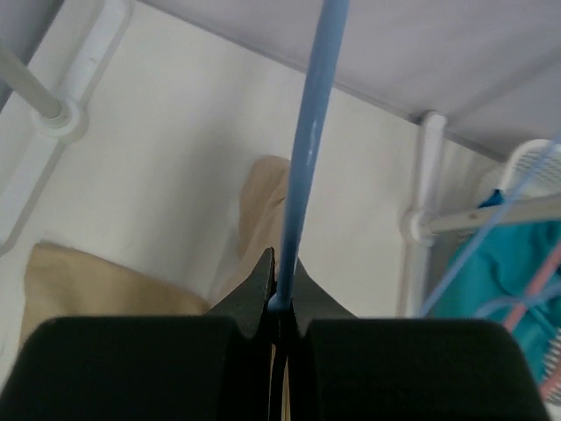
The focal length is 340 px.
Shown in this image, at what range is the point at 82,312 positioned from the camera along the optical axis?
410 millimetres

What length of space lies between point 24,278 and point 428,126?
0.595m

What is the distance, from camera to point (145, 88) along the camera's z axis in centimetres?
47.5

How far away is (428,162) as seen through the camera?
0.531 meters

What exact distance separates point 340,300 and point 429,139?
0.286 meters

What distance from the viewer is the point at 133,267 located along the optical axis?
1.443 feet

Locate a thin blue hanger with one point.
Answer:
(306, 149)

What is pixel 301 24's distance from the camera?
44.8 cm

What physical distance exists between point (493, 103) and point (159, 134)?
0.471m

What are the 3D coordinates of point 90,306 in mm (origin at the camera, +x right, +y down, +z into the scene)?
(-235, 114, 413)

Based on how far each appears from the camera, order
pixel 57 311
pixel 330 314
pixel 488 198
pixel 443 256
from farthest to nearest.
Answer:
pixel 443 256 > pixel 488 198 > pixel 57 311 > pixel 330 314

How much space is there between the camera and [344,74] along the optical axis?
1.702ft

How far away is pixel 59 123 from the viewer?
0.417m

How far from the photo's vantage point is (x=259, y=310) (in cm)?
8.2

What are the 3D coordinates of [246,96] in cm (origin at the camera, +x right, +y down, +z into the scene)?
(-5.4, -17.1, 50.3)

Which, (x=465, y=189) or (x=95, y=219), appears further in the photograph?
(x=465, y=189)

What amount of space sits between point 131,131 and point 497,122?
536mm

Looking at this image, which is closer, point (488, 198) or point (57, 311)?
point (57, 311)
